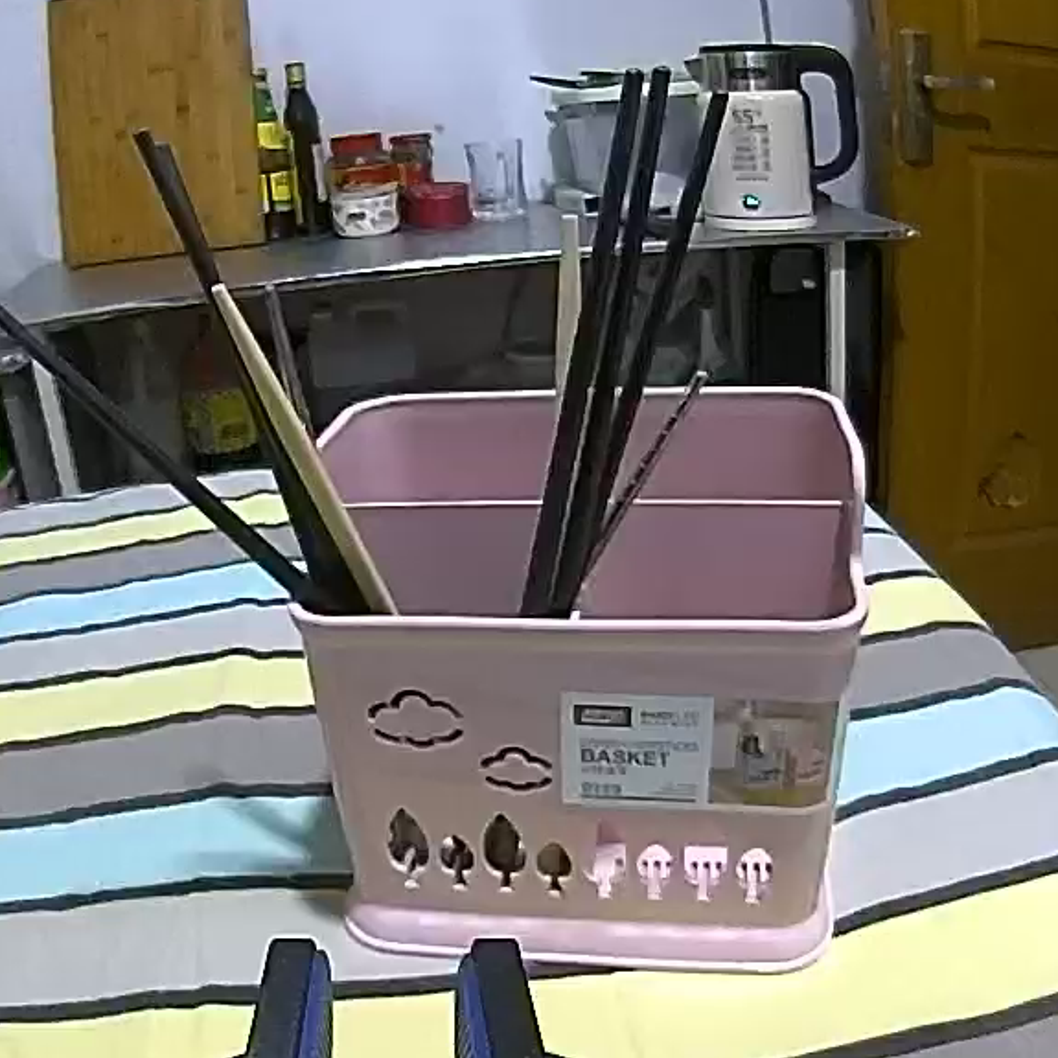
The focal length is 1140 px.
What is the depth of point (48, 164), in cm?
156.2
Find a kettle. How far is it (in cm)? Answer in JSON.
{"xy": [762, 183], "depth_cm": 120.7}
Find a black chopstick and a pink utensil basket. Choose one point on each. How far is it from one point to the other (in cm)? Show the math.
Black chopstick: at (322, 558), depth ≈ 29.3 cm
Pink utensil basket: at (609, 781), depth ≈ 28.7 cm
Offset in the image plane ≈ 9.4 cm
Depth offset = 29.3 − 28.7 = 0.6 cm
Straight-line distance = √(offset in the image plane² + depth offset²) = √(9.4² + 0.6²) = 9.4 cm
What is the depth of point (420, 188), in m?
1.525
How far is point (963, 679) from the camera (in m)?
0.402
